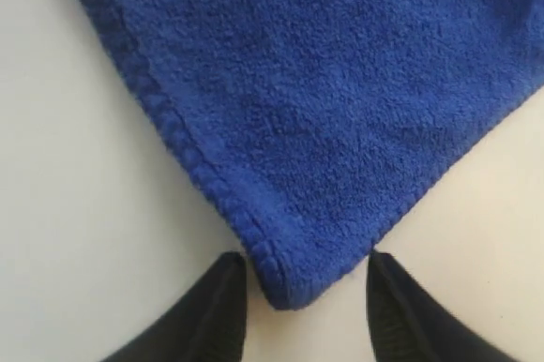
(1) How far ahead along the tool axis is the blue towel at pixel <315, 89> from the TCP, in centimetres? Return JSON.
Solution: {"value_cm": 2.5}
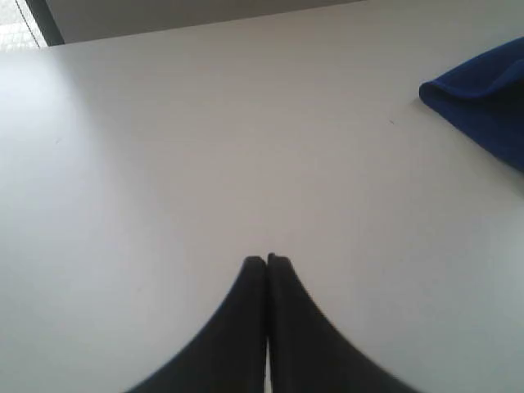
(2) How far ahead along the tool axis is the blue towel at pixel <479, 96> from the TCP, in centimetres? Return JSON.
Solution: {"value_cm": 28.1}
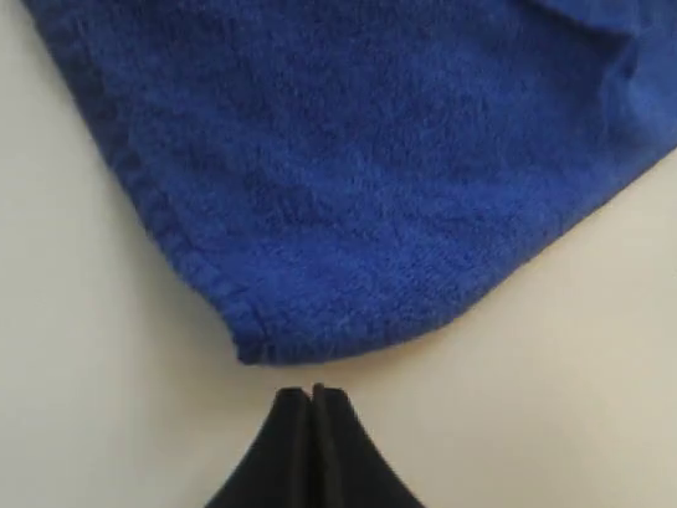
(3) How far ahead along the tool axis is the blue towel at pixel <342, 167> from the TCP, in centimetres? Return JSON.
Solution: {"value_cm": 4.0}
